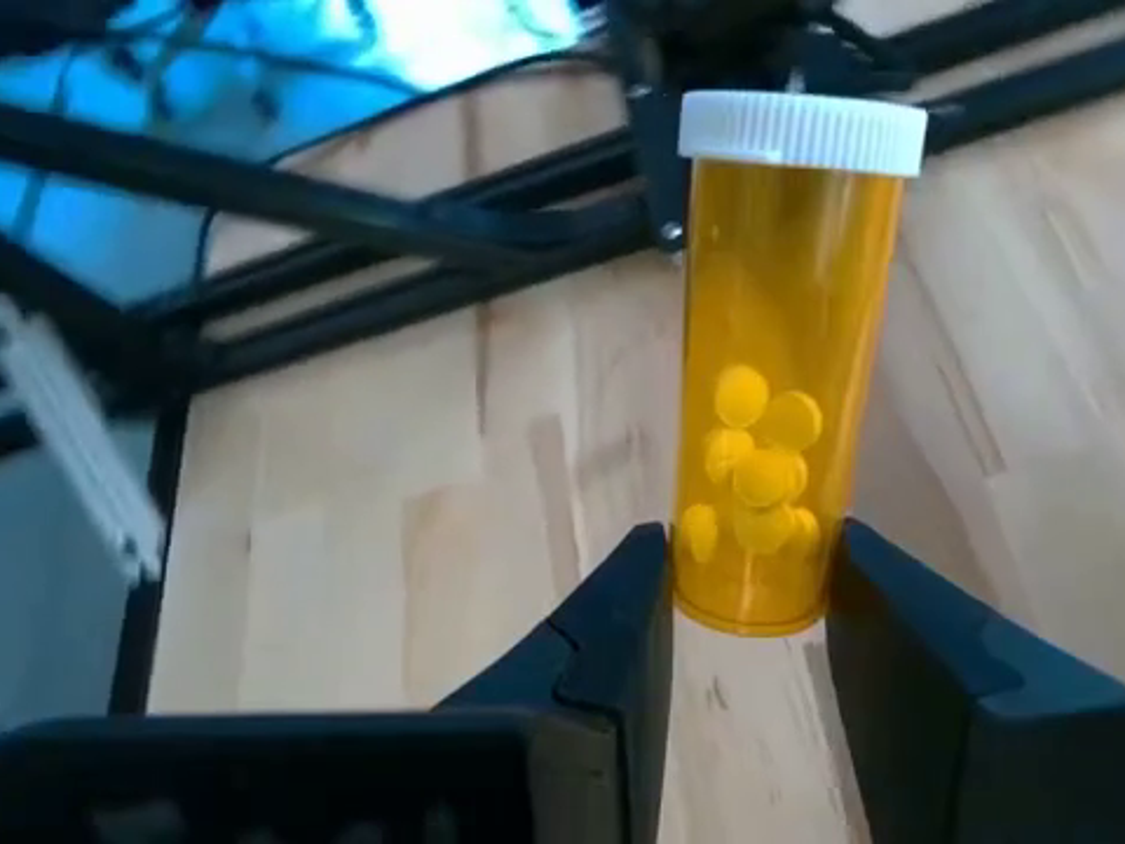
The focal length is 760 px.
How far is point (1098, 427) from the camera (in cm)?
30.7
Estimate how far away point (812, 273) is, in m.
0.085
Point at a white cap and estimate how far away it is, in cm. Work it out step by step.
Pixel: (760, 127)
Opposite edges: (680, 120), (923, 142)
Apparent span = sqrt((923 - 680)**2 + (142 - 120)**2) = 244 px
True span ~ 2.7 cm
Depth = focal length * true span / apparent span = 760 * 2.7 / 244 = 8.4 cm
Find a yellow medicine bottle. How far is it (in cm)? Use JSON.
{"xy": [807, 160], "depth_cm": 8.0}
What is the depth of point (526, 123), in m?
0.470
